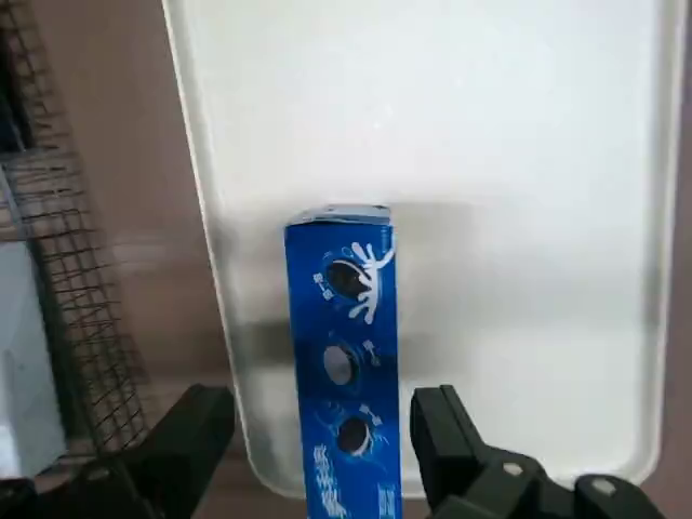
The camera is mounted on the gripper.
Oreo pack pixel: <345, 368>
